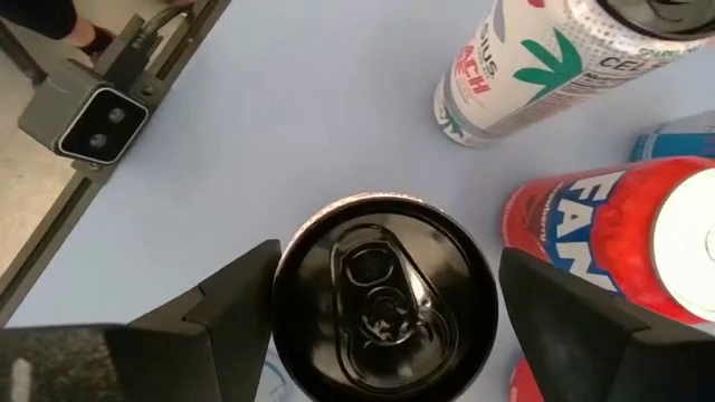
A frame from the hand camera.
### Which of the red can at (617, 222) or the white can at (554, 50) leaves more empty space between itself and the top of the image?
the red can

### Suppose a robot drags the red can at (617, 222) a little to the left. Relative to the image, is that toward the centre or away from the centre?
toward the centre

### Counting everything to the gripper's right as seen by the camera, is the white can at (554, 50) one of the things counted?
yes

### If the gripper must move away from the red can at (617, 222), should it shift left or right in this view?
left

